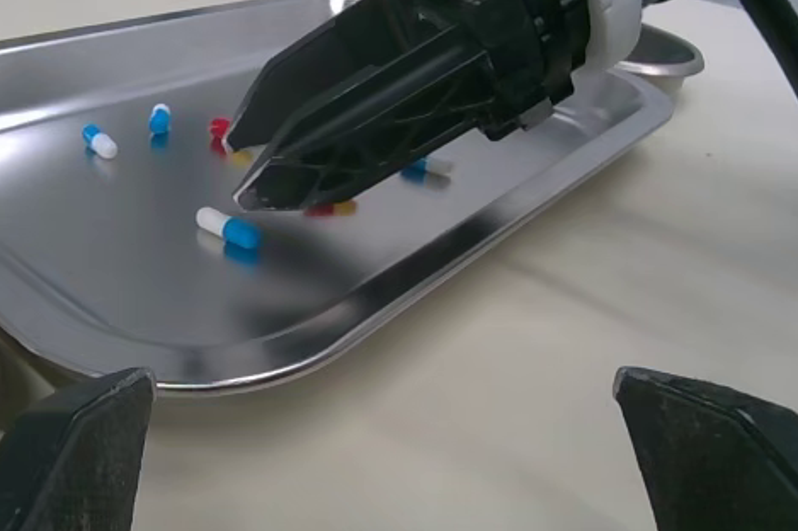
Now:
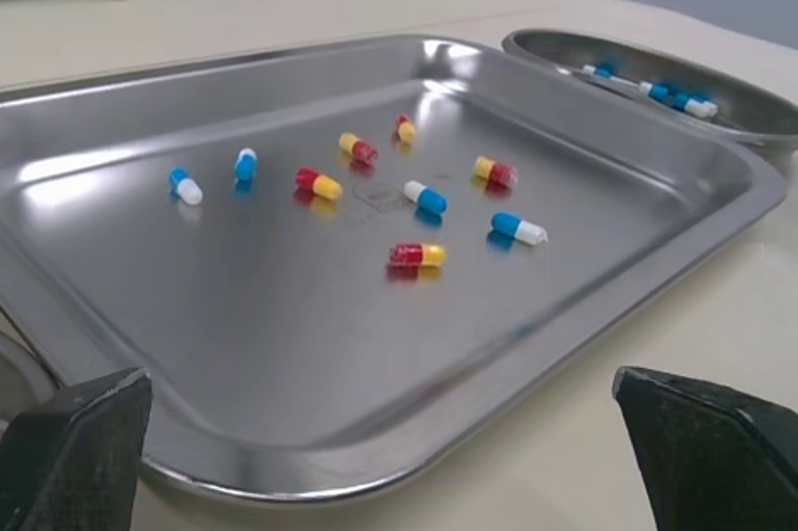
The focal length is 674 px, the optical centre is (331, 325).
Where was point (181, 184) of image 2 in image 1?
[94, 139]
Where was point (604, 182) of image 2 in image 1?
hidden
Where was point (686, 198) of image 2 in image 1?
[583, 125]
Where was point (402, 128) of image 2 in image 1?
hidden
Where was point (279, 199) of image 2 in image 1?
[196, 150]
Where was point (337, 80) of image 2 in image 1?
[247, 38]
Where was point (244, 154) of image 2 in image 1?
[157, 108]
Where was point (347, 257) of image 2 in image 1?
hidden
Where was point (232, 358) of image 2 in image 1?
[155, 289]
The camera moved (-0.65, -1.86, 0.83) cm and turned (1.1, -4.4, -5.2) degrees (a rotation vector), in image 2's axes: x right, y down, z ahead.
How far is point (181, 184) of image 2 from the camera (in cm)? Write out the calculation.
Match in image 1: (94, 139)
Lens distortion: small
Without the rotation = (94, 139) rotated by (-1.1, 4.4, 5.2) degrees = (168, 139)
Disparity in y = 139 - 184 = -45 px
Pixels from centre = 139 - 325 = -186 px
Depth = (focal length × move down - pixels from centre × move ahead) / disparity = (674 × (-1.86) - (-186) × 0.83) / (-45) = (-1253.64 - (-154.38)) / (-45) = -1099.26 / (-45) = 24.4 cm
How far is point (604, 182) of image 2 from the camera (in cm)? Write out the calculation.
Match in image 1: hidden, so can't triangulate
Depth by eye ≈ 30.6 cm
